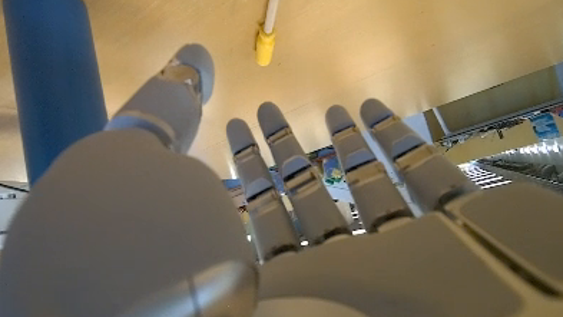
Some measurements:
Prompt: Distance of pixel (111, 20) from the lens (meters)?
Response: Its depth is about 0.322 m.

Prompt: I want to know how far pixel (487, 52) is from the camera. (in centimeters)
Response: I'd say 83.1 cm.

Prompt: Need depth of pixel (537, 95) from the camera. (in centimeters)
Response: The camera is 375.8 cm from pixel (537, 95).

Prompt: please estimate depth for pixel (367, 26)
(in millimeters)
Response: It's roughly 521 mm from the lens.

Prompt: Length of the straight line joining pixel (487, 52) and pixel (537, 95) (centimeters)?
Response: I'd say 372.9 cm.

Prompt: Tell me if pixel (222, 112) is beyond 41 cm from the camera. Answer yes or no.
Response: yes

